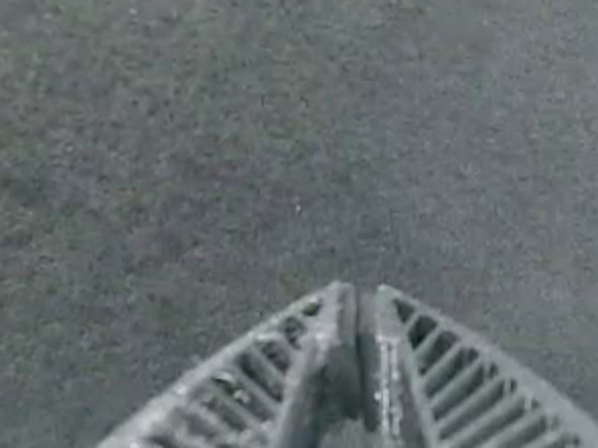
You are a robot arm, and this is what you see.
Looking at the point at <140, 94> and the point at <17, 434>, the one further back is the point at <140, 94>.
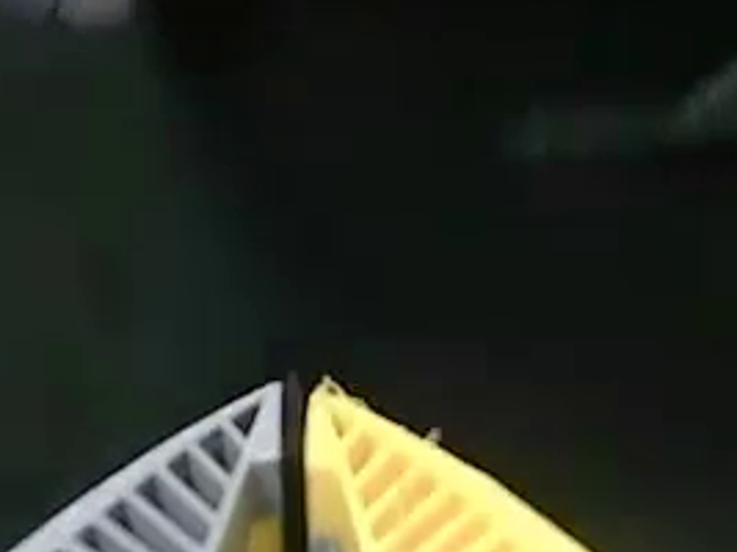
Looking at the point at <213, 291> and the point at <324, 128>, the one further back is the point at <324, 128>.
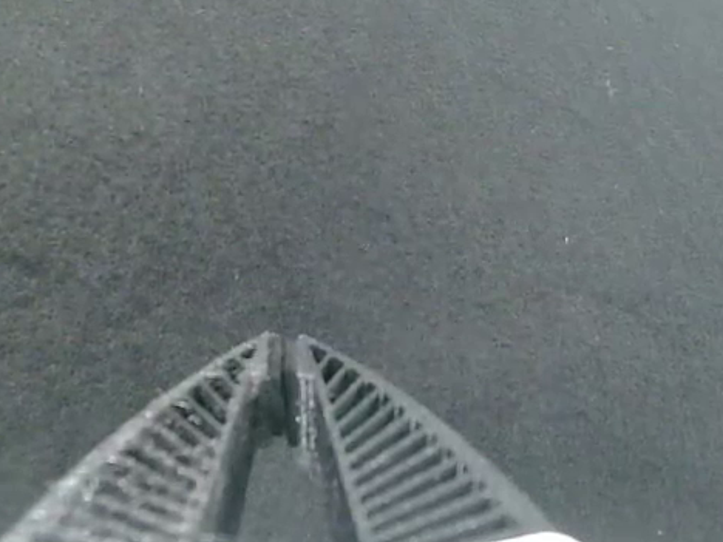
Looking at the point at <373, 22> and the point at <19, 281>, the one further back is the point at <373, 22>.
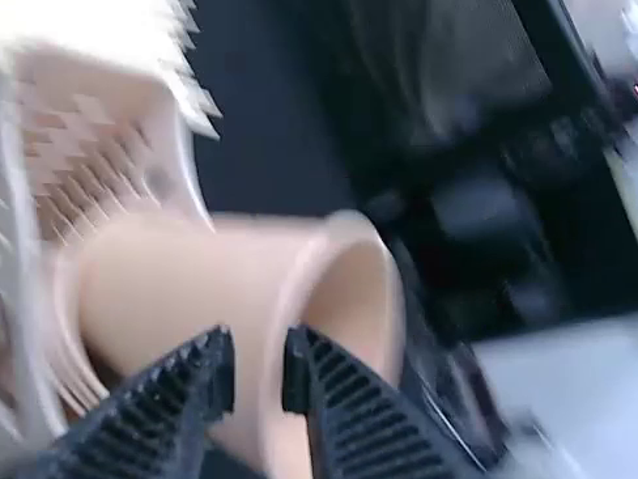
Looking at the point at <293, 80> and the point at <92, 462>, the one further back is the point at <293, 80>.
